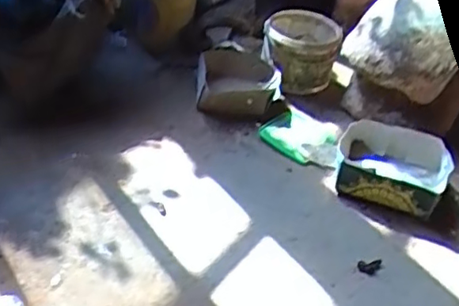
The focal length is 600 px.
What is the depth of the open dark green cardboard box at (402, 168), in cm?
115.7
